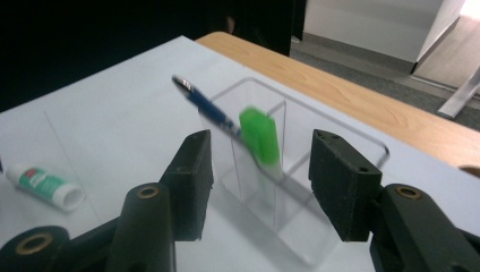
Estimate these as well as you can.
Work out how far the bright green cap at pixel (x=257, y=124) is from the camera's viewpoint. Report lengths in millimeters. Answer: 159 mm.
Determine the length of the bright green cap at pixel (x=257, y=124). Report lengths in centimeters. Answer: 3.8 cm, roughly.
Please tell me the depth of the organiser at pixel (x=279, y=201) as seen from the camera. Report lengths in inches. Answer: The camera is 6.9 in from the organiser at pixel (x=279, y=201).
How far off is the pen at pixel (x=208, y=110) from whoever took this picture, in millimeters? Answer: It's roughly 191 mm from the lens.
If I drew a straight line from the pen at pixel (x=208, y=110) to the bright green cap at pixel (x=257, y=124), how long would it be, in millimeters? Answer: approx 49 mm
